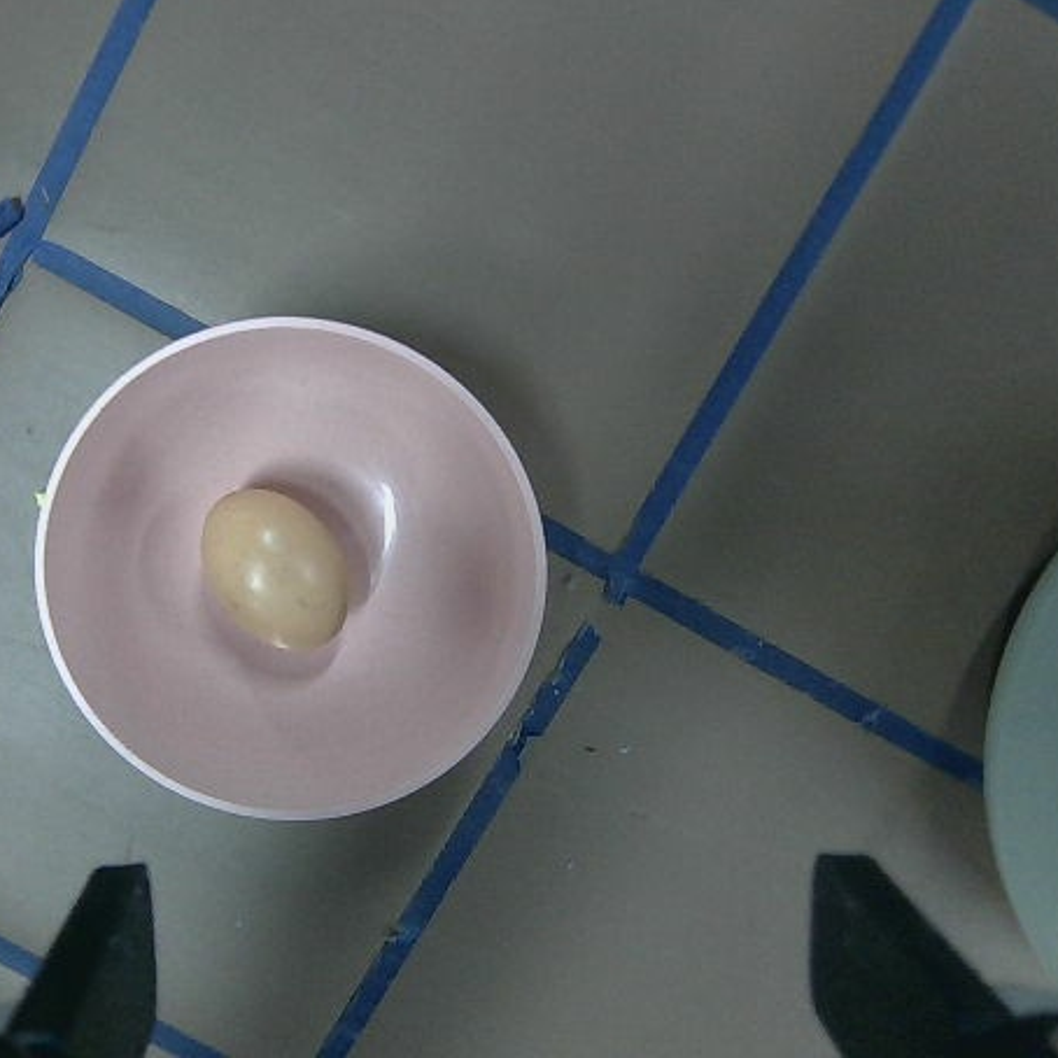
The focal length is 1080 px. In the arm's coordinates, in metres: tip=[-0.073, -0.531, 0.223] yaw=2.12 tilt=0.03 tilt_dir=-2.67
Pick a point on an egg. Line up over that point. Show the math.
Egg: at (273, 562)
Going straight down, the gripper lands at: (432, 623)
Gap right in the image: about -0.051 m
Gap up in the image: about 0.023 m
Image right, in the arm's axes = (cos(yaw), sin(yaw)) = (cos(2.12), sin(2.12)) = (-0.522, 0.853)
Image up, in the arm's axes = (-sin(yaw), cos(yaw)) = (-0.853, -0.522)
Move = gap right * image right + gap up * image up = -0.051 * (-0.522, 0.853) + 0.023 * (-0.853, -0.522) = (0.007, -0.056) m
New position = tip + move = (-0.073, -0.531) + (0.007, -0.056) = (-0.066, -0.587) m
Length of the move = sqrt(0.007^2 + (-0.056)^2) = 0.056 m
Already lined up (within 0.02 m)? 0.056 >= 0.02, so no
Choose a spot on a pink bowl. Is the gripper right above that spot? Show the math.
Pink bowl: at (320, 411)
Going straight down, the gripper lands at: (432, 623)
Gap right in the image: about -0.036 m
Gap up in the image: about 0.071 m
Image right, in the arm's axes = (cos(yaw), sin(yaw)) = (cos(2.12), sin(2.12)) = (-0.522, 0.853)
Image up, in the arm's axes = (-sin(yaw), cos(yaw)) = (-0.853, -0.522)
Move = gap right * image right + gap up * image up = -0.036 * (-0.522, 0.853) + 0.071 * (-0.853, -0.522) = (-0.042, -0.068) m
New position = tip + move = (-0.073, -0.531) + (-0.042, -0.068) = (-0.115, -0.599) m
Length of the move = sqrt((-0.042)^2 + (-0.068)^2) = 0.080 m
Lined up (within 0.02 m)? 0.080 >= 0.02, so no
